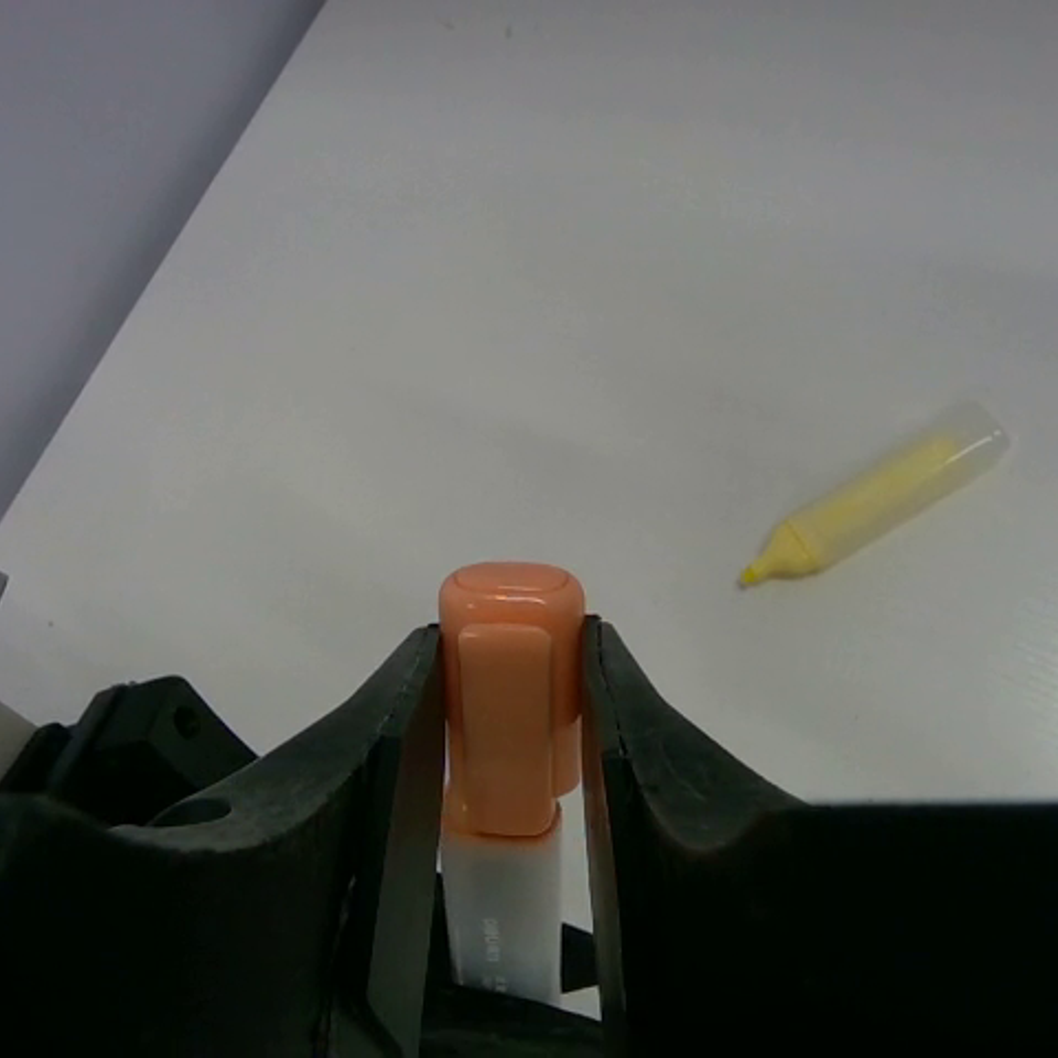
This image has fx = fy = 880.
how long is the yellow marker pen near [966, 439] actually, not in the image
10 cm
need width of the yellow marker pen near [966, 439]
2 cm
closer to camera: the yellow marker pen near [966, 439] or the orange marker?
the orange marker
